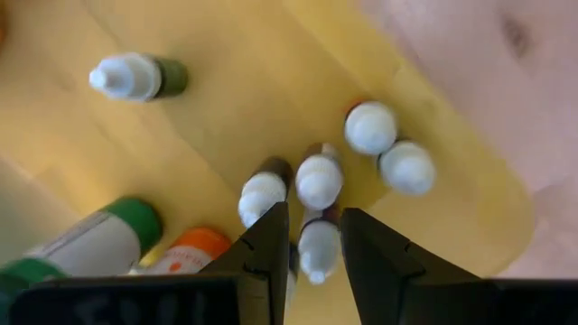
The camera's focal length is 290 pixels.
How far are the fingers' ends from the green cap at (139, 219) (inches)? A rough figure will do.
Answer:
4 in
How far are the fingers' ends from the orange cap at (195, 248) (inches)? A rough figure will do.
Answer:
3 in
